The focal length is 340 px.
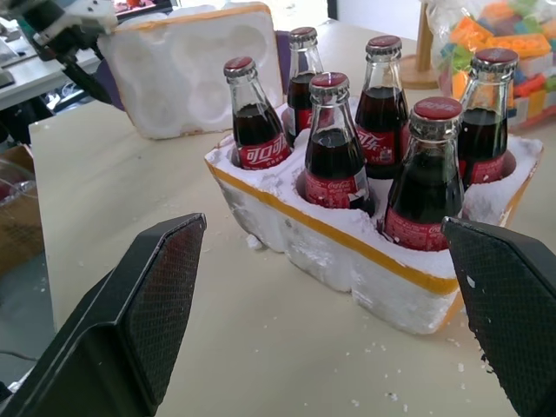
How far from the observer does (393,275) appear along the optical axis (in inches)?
9.02

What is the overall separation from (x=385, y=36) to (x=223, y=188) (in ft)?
0.634

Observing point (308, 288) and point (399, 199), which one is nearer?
point (399, 199)

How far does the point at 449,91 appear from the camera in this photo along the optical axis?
45.6cm

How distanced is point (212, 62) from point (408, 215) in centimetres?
39.9

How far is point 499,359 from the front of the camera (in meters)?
0.074

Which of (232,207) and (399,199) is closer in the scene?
(399,199)

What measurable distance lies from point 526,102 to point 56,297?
61.7cm

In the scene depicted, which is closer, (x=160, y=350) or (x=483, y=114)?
(x=160, y=350)

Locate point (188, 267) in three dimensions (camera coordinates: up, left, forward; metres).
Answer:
(-0.015, 0.022, 0.087)

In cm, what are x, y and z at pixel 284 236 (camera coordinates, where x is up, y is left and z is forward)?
(-2.6, -0.9, 30.9)

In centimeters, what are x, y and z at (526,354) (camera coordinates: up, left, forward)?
(-2.9, -4.9, 6.6)

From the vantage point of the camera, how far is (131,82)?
1.708ft

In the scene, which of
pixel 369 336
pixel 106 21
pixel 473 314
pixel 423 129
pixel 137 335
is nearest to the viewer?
pixel 137 335

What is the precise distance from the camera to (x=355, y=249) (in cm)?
24.2

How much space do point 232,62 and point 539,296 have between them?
0.275 m

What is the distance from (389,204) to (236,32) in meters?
0.367

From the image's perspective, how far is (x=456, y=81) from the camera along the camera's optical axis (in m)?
0.441

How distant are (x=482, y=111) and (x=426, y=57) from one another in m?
0.391

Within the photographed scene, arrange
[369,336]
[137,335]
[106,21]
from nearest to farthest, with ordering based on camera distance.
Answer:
[137,335] < [369,336] < [106,21]

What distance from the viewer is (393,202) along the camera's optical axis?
0.761 feet

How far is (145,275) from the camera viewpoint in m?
0.065

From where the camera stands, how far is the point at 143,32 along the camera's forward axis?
0.468 meters
